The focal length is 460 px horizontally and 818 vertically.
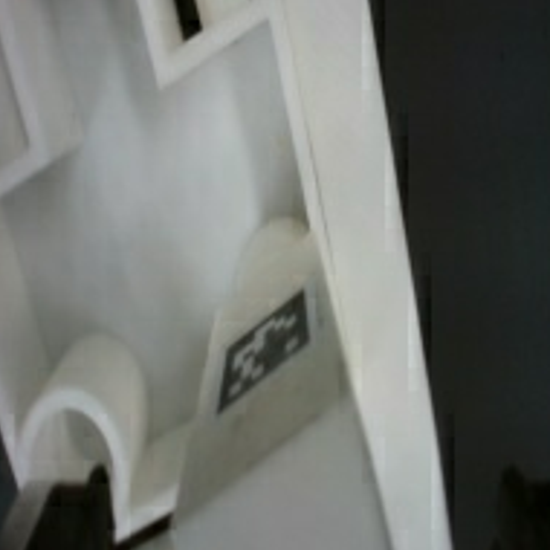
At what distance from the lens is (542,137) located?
15.4 cm

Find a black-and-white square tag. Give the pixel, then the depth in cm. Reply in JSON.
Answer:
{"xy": [264, 351], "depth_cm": 9.7}

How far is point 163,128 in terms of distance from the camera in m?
0.15

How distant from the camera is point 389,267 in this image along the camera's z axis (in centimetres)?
12.9

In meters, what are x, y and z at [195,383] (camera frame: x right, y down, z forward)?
(-0.029, 0.022, 0.164)

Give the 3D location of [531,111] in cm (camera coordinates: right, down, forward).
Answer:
(8.5, -3.1, 15.2)

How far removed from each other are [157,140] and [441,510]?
0.11 meters

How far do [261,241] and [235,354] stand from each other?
0.05 metres

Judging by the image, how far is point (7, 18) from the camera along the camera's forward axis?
12.0cm

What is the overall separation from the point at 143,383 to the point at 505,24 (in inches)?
5.47

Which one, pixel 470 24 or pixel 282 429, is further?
pixel 470 24

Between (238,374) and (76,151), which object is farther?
(76,151)

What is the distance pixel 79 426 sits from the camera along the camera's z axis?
0.538 ft

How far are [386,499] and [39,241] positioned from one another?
0.404ft

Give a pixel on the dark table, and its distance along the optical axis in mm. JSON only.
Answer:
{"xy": [481, 241], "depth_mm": 159}

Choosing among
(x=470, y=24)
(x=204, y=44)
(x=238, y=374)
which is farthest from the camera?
(x=470, y=24)

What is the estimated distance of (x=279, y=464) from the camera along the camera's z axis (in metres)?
0.07

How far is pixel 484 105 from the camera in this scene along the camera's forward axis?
0.498 feet

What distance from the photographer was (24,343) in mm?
151
